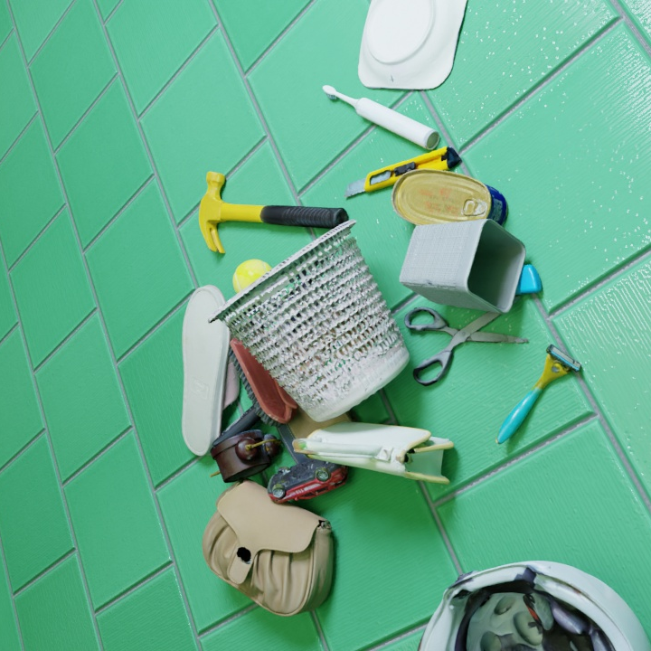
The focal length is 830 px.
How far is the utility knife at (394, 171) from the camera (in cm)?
112.0
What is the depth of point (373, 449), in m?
0.985
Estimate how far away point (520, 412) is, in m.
0.946
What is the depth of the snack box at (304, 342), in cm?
120.1
